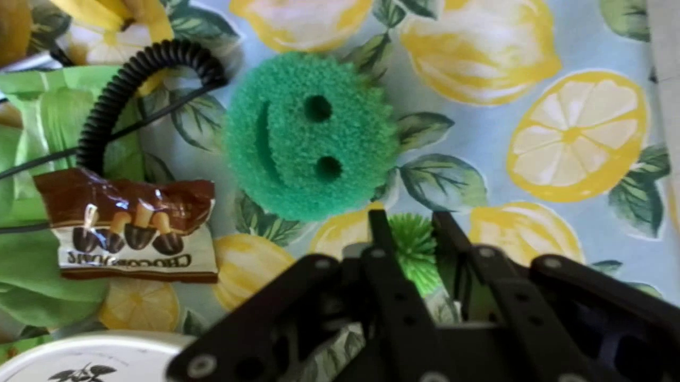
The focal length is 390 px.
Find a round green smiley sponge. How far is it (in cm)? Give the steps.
Pixel: (310, 131)
Edge pixels: (228, 159), (390, 109)
Apparent span = √((390 - 228)² + (159 - 109)²) = 170 px
True span ≈ 9.8 cm
Depth = focal length × true span / apparent span = 390 × 9.8 / 170 = 22.5 cm
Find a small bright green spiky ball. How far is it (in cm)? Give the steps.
Pixel: (411, 227)
Edge pixels: (408, 213), (426, 294)
Apparent span = √((426 - 408)² + (294 - 213)²) = 83 px
True span ≈ 3.7 cm
Depth = focal length × true span / apparent span = 390 × 3.7 / 83 = 17.4 cm
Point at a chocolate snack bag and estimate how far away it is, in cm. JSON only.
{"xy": [130, 231], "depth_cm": 25.9}
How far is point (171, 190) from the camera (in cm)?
25.5
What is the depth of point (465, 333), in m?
0.09
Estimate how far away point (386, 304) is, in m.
0.09
